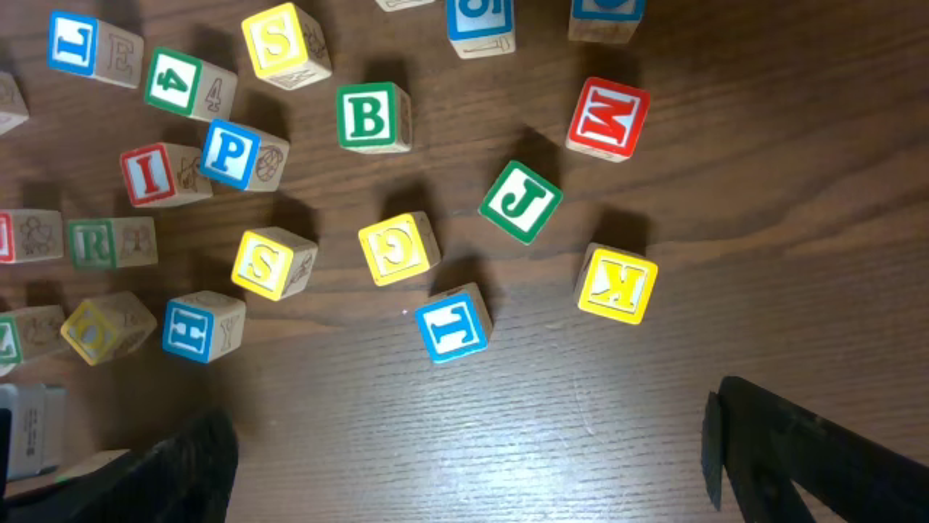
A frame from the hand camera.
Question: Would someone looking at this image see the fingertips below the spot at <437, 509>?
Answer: no

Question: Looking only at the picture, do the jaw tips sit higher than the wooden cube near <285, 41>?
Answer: no

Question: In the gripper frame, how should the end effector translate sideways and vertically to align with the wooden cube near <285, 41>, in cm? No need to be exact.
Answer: left 9 cm and up 7 cm

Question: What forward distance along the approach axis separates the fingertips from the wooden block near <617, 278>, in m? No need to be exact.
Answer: 0.12 m

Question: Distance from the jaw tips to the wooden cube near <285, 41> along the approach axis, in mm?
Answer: 184 mm

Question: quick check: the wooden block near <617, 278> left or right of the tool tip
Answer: right

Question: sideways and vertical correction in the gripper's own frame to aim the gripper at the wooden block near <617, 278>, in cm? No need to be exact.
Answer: right 7 cm and down 3 cm

